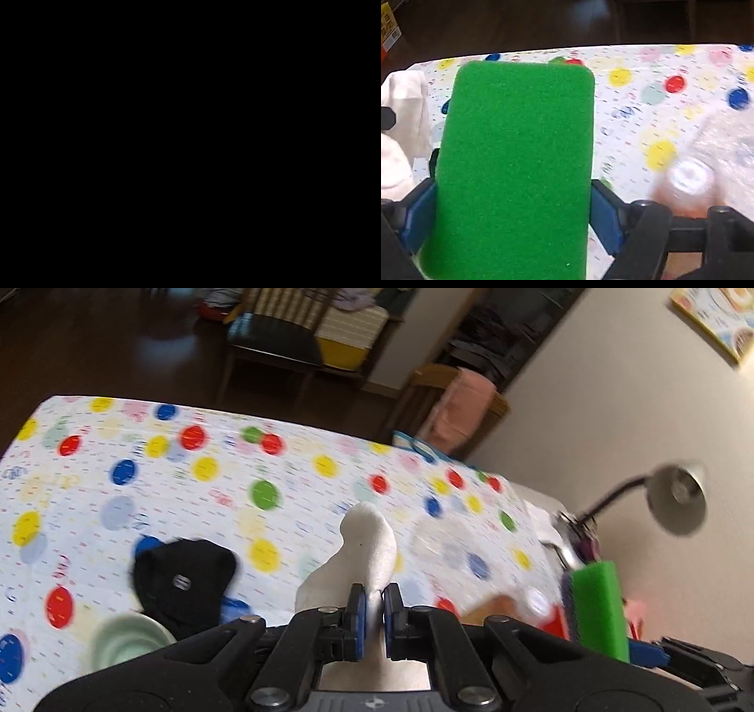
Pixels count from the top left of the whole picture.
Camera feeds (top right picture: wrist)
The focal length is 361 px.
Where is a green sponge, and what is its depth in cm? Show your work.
Location: (516, 174)
Opposite edges: (436, 167), (590, 179)
Size in pixels = sqrt((590 - 436)^2 + (179 - 167)^2) = 154 px
Actual size ≈ 6.1 cm
Distance = focal length * actual size / size in pixels = 361 * 6.1 / 154 = 14.3 cm
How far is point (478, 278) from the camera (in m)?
0.122
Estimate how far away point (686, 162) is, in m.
0.218
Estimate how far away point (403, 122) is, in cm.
25.6
